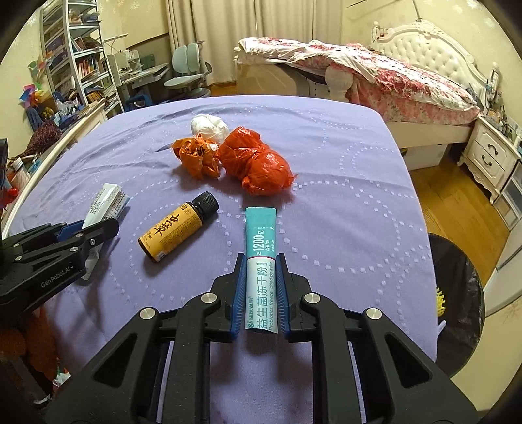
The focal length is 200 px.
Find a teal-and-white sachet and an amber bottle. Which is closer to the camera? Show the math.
Teal-and-white sachet: at (261, 261), depth ≈ 11.5 cm
Amber bottle: at (176, 228), depth ≈ 14.1 cm
Compare the depths: 11.5 < 14.1
Closer: teal-and-white sachet
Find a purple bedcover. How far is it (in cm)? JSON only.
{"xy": [343, 195], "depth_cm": 17.3}
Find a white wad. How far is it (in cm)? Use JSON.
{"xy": [209, 127], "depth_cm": 21.2}
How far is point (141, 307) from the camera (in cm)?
11.7
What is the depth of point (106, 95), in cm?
111.0
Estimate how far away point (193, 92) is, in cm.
209.9
